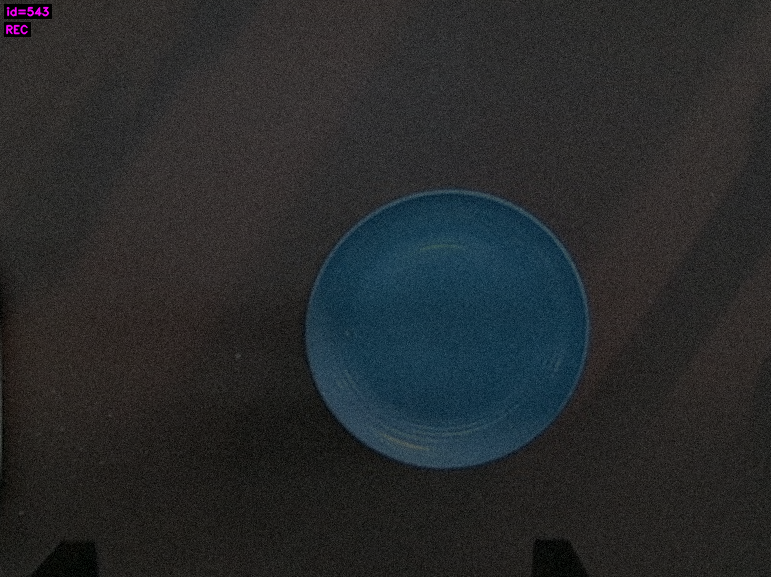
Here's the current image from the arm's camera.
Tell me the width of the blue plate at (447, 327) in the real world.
roughly 200 mm
